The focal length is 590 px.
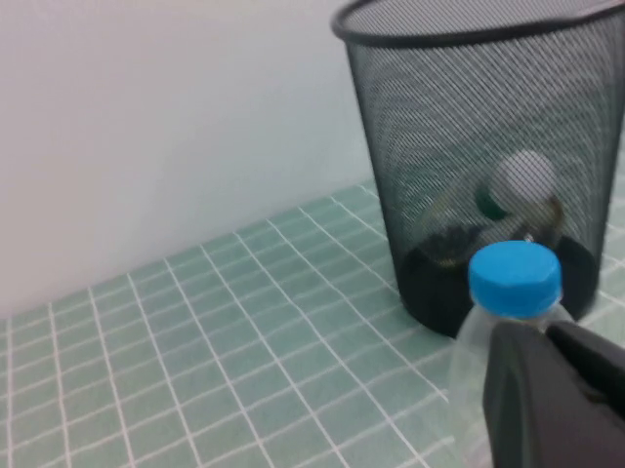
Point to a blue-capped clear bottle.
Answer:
(517, 283)

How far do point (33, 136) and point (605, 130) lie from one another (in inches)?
21.65

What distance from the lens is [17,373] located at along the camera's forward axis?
1.993ft

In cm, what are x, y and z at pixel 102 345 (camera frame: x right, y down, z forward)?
(-21.6, 10.9, 61.9)

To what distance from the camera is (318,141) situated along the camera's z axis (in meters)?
0.774

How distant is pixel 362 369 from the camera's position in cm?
50.8

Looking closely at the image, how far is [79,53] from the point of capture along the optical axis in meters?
0.619

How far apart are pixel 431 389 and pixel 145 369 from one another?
0.272 metres

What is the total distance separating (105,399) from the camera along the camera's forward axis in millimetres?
544

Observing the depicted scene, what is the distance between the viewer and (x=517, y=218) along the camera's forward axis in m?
0.427

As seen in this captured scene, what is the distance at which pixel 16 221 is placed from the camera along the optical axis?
0.669 m

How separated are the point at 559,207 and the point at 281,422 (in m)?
0.268

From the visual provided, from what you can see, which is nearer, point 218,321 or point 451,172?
point 451,172

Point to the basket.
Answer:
[488,146]

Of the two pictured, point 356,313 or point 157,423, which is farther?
point 356,313

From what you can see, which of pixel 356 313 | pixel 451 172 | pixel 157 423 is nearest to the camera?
pixel 451 172

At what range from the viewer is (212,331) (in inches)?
23.56

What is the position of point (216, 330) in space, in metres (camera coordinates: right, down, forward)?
(-0.094, 0.090, 0.600)

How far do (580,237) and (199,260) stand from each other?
0.444 meters
